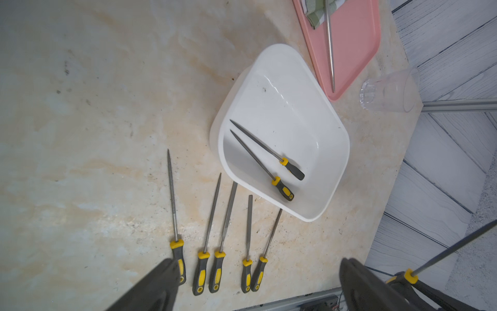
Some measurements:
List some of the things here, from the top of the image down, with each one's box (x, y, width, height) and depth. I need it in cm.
1. pink tray: [293, 0, 88, 101], 35.3 cm
2. white plastic bin: [210, 44, 140, 178], 27.9 cm

